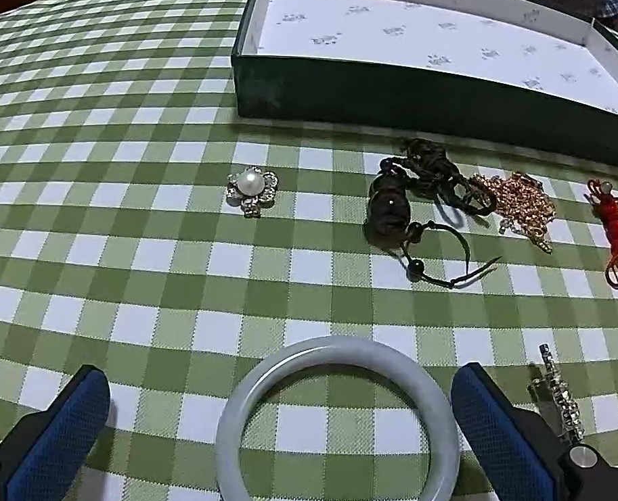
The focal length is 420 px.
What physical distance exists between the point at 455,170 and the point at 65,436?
0.166 m

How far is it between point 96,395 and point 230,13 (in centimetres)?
28.3

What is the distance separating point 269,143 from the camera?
18.5 cm

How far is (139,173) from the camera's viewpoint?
6.68 inches

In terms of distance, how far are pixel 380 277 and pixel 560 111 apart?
135mm

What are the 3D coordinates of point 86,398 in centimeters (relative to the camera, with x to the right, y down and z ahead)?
(-5.7, 3.8, 9.1)

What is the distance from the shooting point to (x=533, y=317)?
0.462 ft

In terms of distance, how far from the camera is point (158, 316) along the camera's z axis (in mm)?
131

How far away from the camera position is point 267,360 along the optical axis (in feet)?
0.394

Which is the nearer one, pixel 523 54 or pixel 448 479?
pixel 448 479

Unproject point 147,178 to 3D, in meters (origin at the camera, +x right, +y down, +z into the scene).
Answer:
(-0.069, -0.031, 0.168)

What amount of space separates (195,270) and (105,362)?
0.148 feet

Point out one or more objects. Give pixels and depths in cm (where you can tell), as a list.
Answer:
- green-checked table [11, 236]: 14.5 cm
- pale jade bangle [338, 453]
- dark green tray [451, 101]: 18.1 cm
- pearl brooch [252, 187]: 16.1 cm

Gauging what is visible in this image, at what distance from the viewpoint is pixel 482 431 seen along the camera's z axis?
9.2 cm

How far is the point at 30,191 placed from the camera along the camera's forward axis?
0.160 meters

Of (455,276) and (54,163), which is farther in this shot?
(54,163)

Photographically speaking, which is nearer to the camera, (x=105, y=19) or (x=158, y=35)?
(x=158, y=35)

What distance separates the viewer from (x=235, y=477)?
9.9cm
